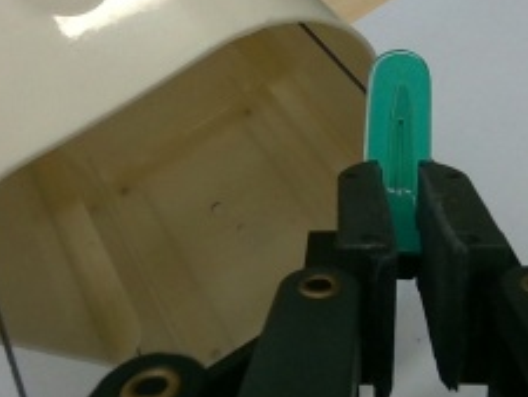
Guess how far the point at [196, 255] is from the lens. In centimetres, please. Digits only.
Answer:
31.7
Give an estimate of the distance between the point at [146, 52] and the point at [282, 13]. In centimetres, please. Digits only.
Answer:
3.1
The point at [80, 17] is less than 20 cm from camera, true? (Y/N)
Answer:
Y
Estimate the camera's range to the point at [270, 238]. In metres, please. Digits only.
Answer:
0.308
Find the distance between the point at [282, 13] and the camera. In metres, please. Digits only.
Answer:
0.116
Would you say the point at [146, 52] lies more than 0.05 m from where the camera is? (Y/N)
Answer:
Y
